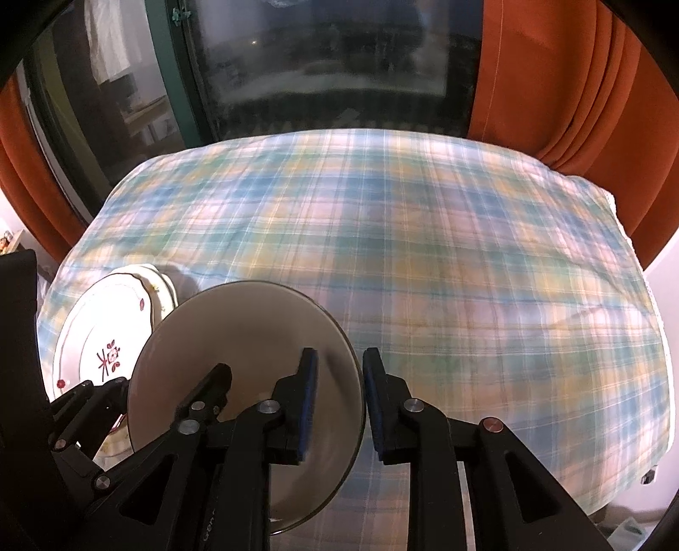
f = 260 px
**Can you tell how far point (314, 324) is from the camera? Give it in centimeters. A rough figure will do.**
It's about 12 cm away.

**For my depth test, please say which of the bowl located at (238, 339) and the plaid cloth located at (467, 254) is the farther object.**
I think the plaid cloth.

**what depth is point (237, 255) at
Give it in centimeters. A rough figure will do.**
It's 28 cm away.

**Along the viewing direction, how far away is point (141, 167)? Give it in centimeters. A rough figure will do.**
It's 45 cm away.

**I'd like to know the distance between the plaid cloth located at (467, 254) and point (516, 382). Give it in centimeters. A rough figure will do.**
15 cm or so.

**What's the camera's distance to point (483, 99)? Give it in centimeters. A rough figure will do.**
It's about 34 cm away.

